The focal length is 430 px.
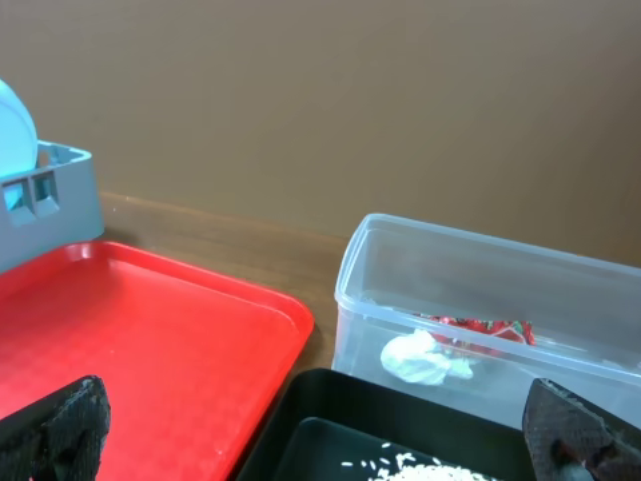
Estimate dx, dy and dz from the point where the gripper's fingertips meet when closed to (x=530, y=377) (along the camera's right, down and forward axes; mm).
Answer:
(136, 53, 182)

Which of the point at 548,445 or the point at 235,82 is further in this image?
the point at 235,82

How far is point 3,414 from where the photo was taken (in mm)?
291

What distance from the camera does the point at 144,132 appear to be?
63.4cm

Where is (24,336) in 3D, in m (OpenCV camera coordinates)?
(-0.250, 0.081, 0.361)

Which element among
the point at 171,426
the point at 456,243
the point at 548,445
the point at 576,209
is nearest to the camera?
the point at 548,445

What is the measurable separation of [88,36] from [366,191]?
443 millimetres

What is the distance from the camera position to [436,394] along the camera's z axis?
30.5 centimetres

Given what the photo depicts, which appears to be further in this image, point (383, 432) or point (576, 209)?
point (576, 209)

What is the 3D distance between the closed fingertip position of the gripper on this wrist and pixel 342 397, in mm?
241

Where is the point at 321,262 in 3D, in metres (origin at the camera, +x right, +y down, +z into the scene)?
(0.001, 0.028, 0.558)

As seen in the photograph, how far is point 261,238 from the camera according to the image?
0.595 m

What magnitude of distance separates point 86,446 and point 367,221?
14.08 inches

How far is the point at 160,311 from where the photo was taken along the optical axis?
0.416m

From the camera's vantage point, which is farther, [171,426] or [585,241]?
[585,241]

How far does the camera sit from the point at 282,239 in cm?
60.0

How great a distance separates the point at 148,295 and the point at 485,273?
34.0cm

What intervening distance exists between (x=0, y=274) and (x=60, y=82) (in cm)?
35.2

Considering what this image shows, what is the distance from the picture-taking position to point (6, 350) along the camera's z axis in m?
0.343

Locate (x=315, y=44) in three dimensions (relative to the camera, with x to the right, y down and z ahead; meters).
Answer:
(-0.006, -0.246, 0.543)

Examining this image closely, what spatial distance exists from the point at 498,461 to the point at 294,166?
43.6 cm

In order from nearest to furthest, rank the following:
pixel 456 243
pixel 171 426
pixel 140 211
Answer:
pixel 171 426
pixel 456 243
pixel 140 211

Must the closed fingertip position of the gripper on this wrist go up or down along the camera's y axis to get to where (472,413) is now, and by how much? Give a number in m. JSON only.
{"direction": "down", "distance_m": 0.086}

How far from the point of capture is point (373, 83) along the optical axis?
54.9cm

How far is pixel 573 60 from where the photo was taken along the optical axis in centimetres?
49.9

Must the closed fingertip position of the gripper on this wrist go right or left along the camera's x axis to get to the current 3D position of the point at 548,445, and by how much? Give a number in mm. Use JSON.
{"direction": "right", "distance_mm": 47}

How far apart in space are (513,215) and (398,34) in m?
0.278
